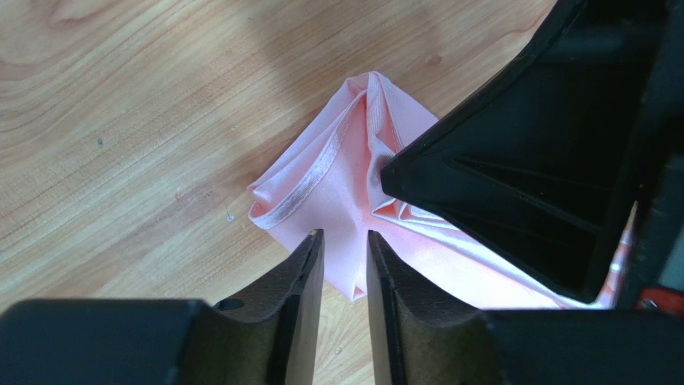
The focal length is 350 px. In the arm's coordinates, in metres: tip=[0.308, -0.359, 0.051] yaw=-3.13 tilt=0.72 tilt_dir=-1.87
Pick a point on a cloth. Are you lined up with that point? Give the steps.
Cloth: at (317, 191)
Where the gripper would land if lowered straight down: (332, 223)
Gap right in the image ~ -0.007 m
Gap up in the image ~ 0.017 m
Image right, in the arm's axes = (cos(yaw), sin(yaw)) = (cos(-3.13), sin(-3.13)) = (-1.000, -0.012)
Image up, in the arm's axes = (-sin(yaw), cos(yaw)) = (0.012, -1.000)
Move = gap right * image right + gap up * image up = -0.007 * (-1.000, -0.012) + 0.017 * (0.012, -1.000) = (0.007, -0.017) m
Target = tip + move = (0.308, -0.359) + (0.007, -0.017) = (0.315, -0.376) m
Distance to move = sqrt(0.007**2 + (-0.017)**2) = 0.018 m
Lined up (within 0.02 m)? 0.018 < 0.02, so yes
